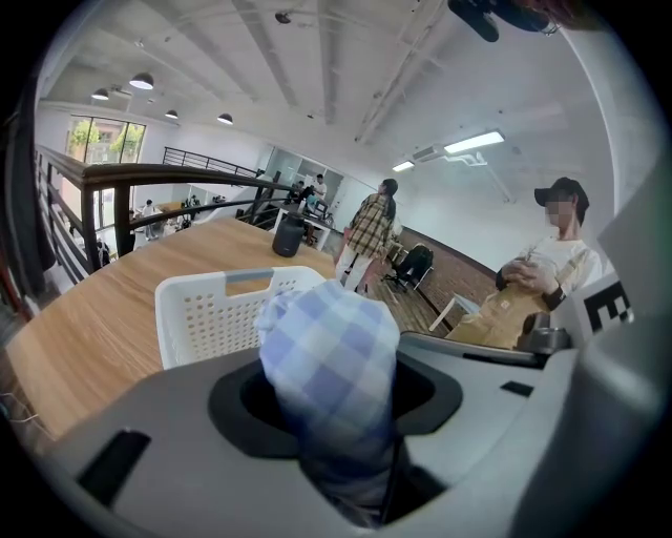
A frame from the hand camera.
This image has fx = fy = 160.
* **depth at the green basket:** not in frame
* **basket pixel:** (x=216, y=311)
* **the surface at (x=453, y=324) z-depth:** 2.67m
